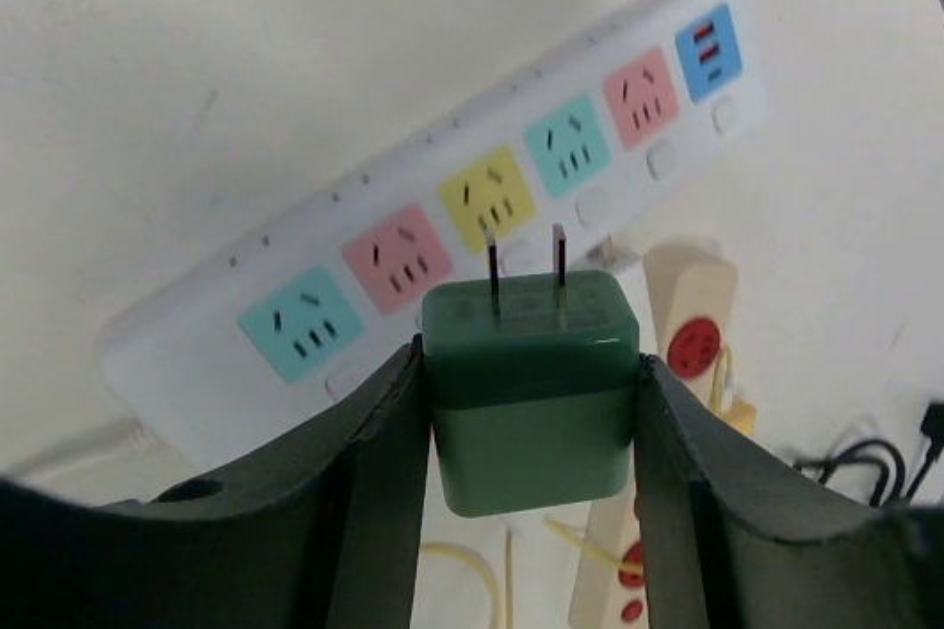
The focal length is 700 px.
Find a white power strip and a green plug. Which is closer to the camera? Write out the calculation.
White power strip: at (227, 359), depth ≈ 23.9 cm
Green plug: at (528, 353), depth ≈ 12.8 cm
Comparison: 12.8 < 23.9
Closer to the camera: green plug
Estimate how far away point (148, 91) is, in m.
0.23
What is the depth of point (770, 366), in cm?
46.7
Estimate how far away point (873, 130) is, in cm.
45.0
